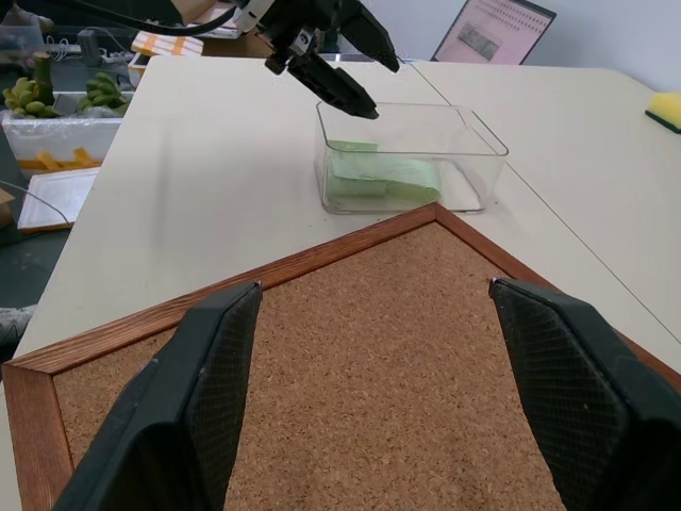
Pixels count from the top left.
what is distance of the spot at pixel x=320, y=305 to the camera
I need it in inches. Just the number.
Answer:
9.6
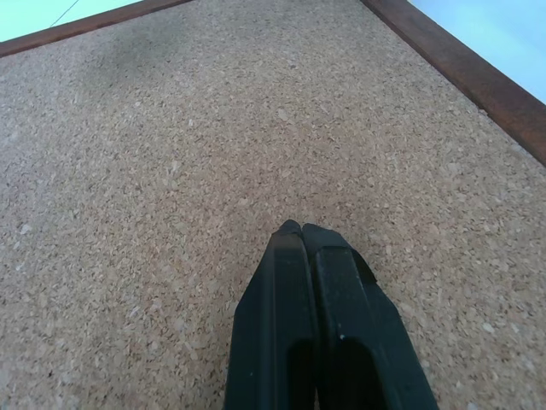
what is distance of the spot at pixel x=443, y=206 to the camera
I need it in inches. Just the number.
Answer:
4.1
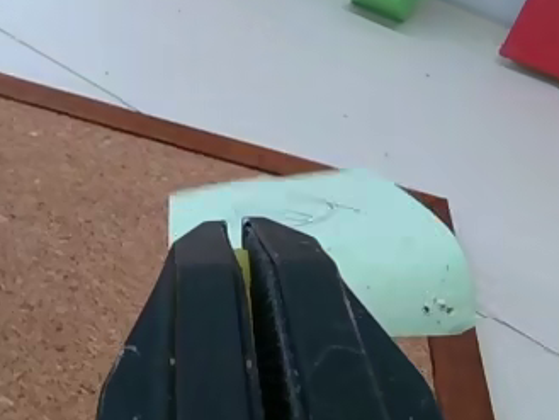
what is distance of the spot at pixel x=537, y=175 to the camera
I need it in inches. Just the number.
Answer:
15.8
